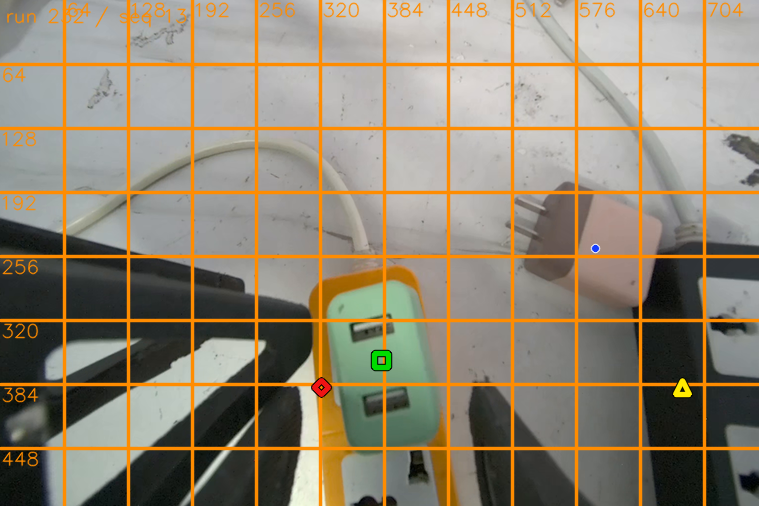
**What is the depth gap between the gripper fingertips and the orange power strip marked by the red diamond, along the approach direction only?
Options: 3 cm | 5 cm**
3 cm

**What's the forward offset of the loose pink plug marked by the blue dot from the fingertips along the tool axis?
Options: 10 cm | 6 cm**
6 cm

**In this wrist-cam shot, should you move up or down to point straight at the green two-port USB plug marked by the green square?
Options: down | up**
up

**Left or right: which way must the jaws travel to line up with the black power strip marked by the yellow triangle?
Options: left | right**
right

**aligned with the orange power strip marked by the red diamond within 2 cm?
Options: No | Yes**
No

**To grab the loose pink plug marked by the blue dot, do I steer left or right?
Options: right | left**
right

